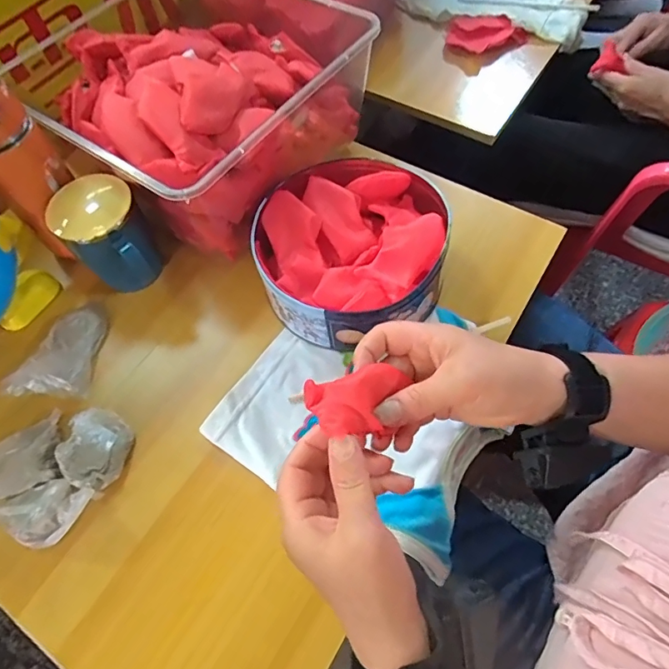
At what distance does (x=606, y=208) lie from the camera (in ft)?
2.449

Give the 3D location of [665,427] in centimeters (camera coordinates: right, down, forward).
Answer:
(24.0, 6.8, 34.2)

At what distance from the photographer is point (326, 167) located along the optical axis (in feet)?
1.625

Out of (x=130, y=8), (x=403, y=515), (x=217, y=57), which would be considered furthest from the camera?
(x=130, y=8)

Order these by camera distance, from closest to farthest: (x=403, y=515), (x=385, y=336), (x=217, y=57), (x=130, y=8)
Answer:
(x=385, y=336)
(x=403, y=515)
(x=217, y=57)
(x=130, y=8)

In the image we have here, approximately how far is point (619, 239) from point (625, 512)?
1.925 feet

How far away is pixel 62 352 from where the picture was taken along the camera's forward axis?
0.474m

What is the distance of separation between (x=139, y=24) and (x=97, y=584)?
2.551ft

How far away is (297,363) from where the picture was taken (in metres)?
0.470

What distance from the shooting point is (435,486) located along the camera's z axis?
406 millimetres

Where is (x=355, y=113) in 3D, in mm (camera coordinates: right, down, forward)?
(25, -262, 560)

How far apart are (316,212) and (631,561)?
38.1 cm

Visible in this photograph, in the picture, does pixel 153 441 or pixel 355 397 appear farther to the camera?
pixel 153 441

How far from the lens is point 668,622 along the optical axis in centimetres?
22.4

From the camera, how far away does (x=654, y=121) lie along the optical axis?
2.166 ft

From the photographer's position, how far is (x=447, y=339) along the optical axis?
0.339 metres

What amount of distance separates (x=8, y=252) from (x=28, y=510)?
246mm

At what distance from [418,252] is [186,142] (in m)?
0.230

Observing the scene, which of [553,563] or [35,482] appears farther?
[553,563]

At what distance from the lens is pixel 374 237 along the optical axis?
47.3cm

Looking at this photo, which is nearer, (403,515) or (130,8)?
(403,515)

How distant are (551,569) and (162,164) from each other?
517 mm

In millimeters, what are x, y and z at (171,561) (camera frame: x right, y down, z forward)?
(-136, 189, 399)
